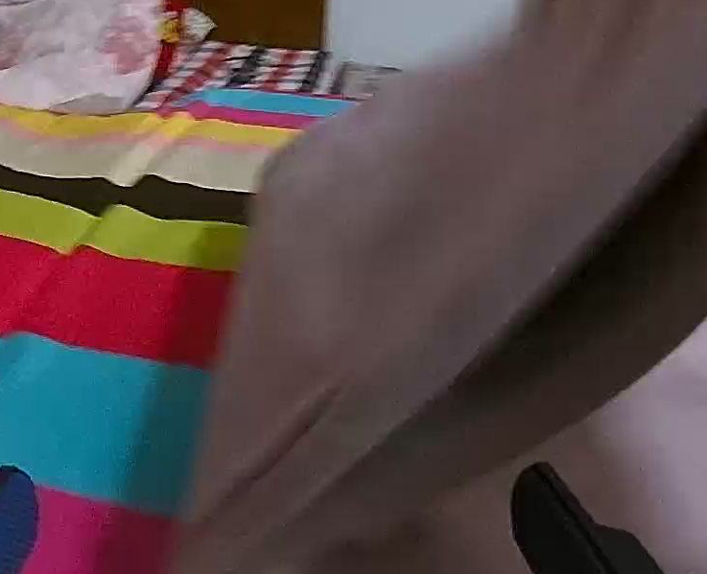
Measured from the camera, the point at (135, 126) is 16.4 in away.
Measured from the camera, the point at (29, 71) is 33.9 in away.
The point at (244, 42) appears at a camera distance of 58.6 in.
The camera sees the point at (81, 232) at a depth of 10.7 in.
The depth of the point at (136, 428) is 7.1 in.
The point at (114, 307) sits 9.0 in from the camera.
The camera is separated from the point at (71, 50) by 36.6 in.
